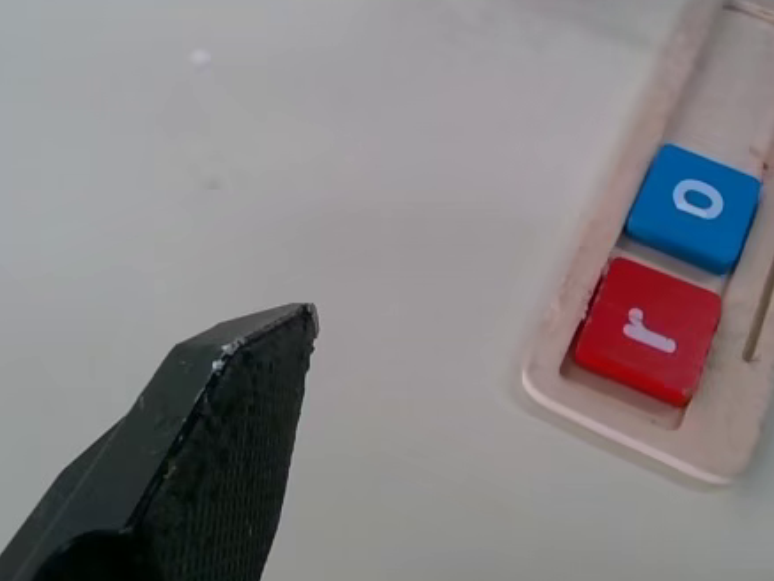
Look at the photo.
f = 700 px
Roughly how far is the wooden tray at <751, 89> from the blue block at <693, 211> in the actual scene, in millimeters? Use a full sentence.
Answer:
Measured point to point, the wooden tray at <751, 89> and the blue block at <693, 211> are 60mm apart.
Which sits closer to the camera, the blue block or the wooden tray, in this frame? Use a full sentence.
Answer:
Of the blue block and the wooden tray, the camera is closer to the blue block.
Give your best guess for how wide the blue block is. Report lengths in millimeters. Tell me briefly.
Answer:
Edge to edge, the blue block spans 31mm.
